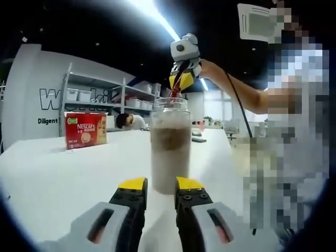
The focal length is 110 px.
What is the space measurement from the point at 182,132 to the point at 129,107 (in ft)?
9.085

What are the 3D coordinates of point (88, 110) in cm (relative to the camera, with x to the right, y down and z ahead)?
(-184.9, -39.5, 225.3)

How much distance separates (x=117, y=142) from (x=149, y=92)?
313.0 centimetres

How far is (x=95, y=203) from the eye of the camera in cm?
11.6

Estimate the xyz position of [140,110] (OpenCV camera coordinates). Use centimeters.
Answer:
(-73.1, -50.3, 340.5)

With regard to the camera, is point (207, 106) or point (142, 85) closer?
point (142, 85)

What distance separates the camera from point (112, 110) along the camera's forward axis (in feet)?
9.353

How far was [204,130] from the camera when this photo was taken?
4.744 feet

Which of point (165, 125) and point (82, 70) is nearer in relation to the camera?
point (165, 125)

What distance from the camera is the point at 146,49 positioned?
2252 mm

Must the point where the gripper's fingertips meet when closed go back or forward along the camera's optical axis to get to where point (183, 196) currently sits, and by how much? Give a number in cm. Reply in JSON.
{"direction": "back", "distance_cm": 5.3}

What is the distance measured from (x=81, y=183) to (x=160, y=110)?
21.9 centimetres

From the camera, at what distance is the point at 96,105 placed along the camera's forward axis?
6.729 feet

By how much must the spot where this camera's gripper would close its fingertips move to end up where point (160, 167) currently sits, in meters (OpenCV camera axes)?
(-0.004, 0.014, 0.041)

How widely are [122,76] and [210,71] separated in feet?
11.602

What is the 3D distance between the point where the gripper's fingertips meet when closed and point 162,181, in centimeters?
5.8

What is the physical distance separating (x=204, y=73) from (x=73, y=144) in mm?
615

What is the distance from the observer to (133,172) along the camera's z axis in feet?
0.820

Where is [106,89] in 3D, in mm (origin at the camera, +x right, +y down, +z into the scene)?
(-1596, -1006, 2643)

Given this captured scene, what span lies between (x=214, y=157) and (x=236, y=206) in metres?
0.266

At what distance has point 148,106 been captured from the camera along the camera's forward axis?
351.2cm

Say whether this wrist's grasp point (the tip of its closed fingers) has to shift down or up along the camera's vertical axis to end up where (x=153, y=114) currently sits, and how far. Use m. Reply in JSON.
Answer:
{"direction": "up", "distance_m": 0.069}

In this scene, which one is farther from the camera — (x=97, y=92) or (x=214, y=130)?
(x=97, y=92)

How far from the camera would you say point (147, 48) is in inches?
86.91

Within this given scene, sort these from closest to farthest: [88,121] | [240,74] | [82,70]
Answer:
[88,121] → [82,70] → [240,74]

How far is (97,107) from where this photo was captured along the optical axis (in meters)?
2.361

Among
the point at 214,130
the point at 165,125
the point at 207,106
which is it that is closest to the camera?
the point at 165,125
